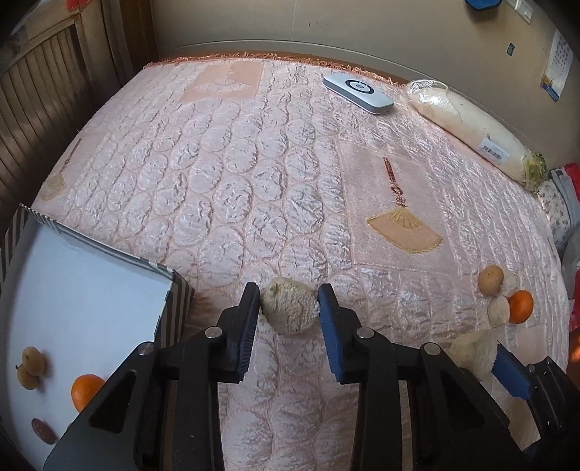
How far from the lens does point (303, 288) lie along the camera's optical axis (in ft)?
0.377

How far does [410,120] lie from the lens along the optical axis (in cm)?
26.2

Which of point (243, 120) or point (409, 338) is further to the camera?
point (243, 120)

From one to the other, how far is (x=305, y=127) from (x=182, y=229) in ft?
0.509

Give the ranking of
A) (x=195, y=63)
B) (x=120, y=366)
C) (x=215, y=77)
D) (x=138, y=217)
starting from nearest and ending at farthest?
(x=120, y=366)
(x=138, y=217)
(x=215, y=77)
(x=195, y=63)

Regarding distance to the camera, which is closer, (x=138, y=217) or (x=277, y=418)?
(x=277, y=418)

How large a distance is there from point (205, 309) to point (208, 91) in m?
0.266

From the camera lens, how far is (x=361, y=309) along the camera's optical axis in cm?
13.7

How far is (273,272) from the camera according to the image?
143 millimetres

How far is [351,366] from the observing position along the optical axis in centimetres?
6.6

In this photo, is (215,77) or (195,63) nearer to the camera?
(215,77)

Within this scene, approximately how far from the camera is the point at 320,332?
129mm

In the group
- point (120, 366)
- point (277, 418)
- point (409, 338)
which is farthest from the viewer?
point (409, 338)

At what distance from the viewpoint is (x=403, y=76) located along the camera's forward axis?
1.520 feet

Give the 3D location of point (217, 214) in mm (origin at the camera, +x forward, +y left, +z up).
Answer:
(158, 52, 15)

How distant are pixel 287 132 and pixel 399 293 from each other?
0.176 meters

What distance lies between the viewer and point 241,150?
190mm

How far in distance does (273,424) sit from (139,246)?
0.149m

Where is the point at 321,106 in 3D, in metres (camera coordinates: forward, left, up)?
(0.241, -0.038, 0.155)

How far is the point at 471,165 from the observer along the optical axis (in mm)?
238

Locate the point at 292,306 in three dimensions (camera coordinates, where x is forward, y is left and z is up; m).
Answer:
(0.109, -0.001, -0.035)

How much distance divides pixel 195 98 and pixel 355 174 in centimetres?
21.6

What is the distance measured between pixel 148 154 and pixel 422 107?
1.177ft
